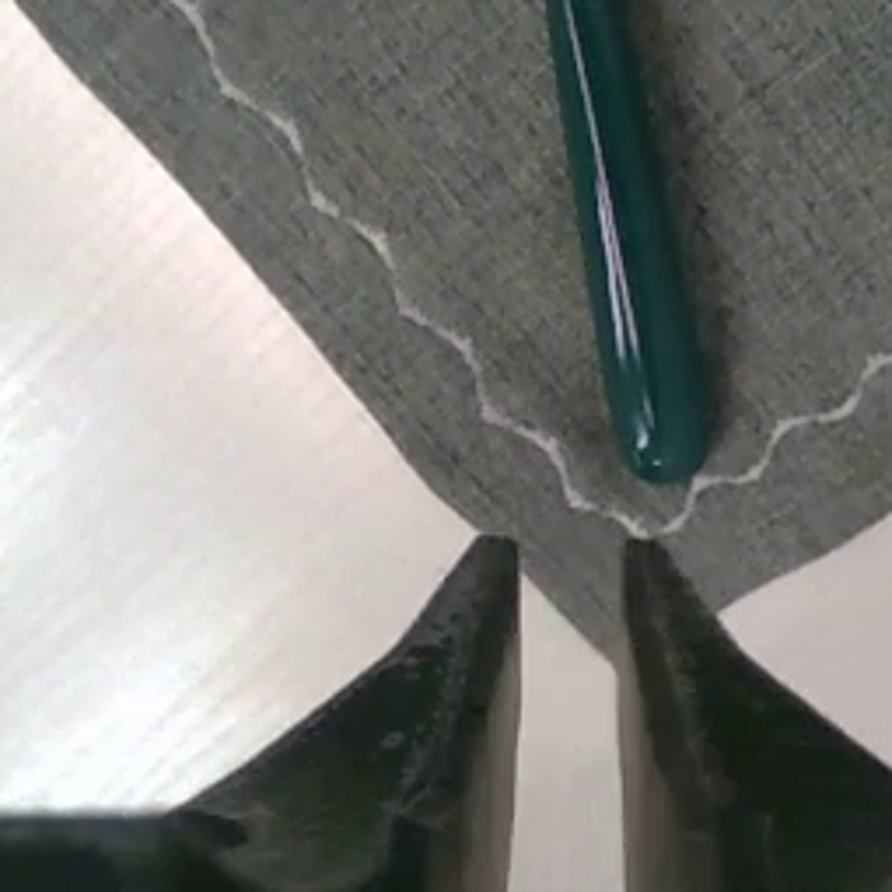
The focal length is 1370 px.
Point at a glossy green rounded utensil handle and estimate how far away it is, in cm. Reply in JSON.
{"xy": [634, 278], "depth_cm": 21.5}
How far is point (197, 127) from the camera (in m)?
0.23
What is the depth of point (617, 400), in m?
0.23
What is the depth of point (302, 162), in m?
0.23
